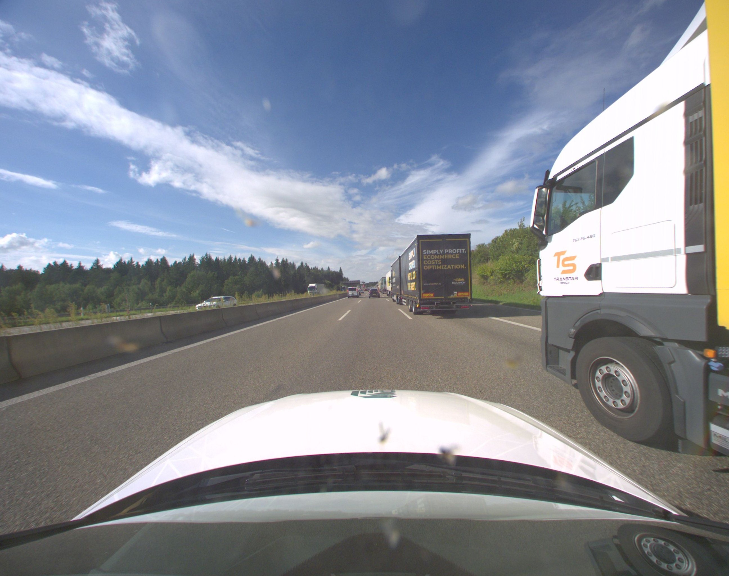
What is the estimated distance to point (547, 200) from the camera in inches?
147

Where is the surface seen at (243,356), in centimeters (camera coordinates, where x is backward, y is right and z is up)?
(-646, -300, -164)

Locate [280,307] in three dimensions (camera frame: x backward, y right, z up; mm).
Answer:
(-19692, -6427, -1519)

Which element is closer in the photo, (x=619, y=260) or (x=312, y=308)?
(x=619, y=260)

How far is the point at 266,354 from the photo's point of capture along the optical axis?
663 cm

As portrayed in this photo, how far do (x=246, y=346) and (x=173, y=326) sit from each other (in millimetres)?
3448

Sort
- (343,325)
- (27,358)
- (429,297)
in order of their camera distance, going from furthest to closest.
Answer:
(429,297) > (343,325) > (27,358)

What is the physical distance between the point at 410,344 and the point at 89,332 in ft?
25.8

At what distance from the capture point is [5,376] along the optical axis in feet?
15.9

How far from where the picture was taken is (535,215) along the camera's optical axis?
3.72 m

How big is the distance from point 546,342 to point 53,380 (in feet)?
27.9

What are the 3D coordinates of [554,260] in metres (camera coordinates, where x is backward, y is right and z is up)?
(-3.73, 2.53, 0.35)

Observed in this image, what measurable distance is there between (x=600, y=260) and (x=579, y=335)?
0.94 meters

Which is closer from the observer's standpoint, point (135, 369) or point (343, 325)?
point (135, 369)

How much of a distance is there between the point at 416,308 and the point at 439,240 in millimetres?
4050

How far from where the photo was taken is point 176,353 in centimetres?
694

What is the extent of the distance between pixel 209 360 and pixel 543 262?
6.85 m

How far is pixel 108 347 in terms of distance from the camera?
6.84 m

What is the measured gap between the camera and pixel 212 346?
7716mm

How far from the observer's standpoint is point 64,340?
19.5ft

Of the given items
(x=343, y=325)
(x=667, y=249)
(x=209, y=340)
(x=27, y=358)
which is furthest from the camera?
(x=343, y=325)

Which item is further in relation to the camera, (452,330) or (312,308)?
(312,308)

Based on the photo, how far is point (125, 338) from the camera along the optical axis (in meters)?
7.37
